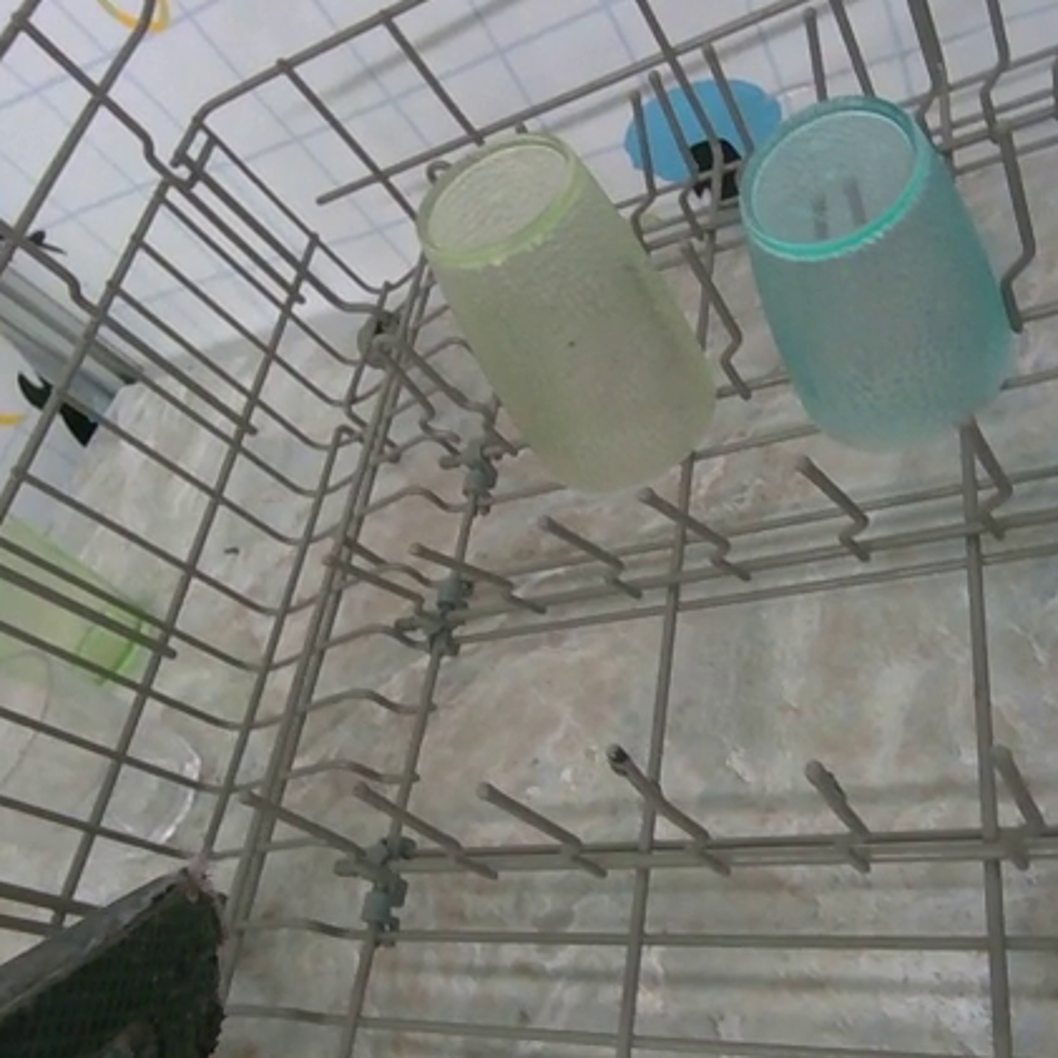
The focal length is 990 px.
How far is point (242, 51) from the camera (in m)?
0.528
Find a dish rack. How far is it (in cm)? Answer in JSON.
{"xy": [679, 818], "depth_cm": 34.3}
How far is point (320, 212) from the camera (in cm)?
62.2
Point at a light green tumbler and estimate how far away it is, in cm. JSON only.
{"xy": [579, 338], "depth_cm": 31.6}
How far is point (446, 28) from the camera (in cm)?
49.4
